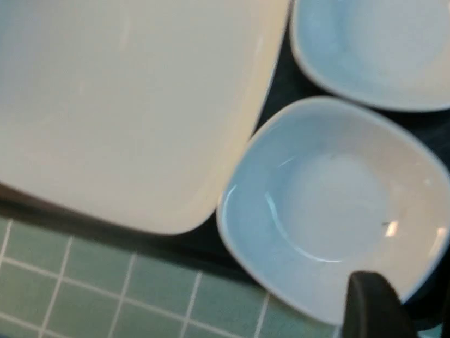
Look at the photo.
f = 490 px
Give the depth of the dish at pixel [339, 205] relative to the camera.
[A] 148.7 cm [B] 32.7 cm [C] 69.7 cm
[B] 32.7 cm

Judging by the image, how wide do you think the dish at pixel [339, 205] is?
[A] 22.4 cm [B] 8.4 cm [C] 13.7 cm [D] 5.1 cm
[C] 13.7 cm

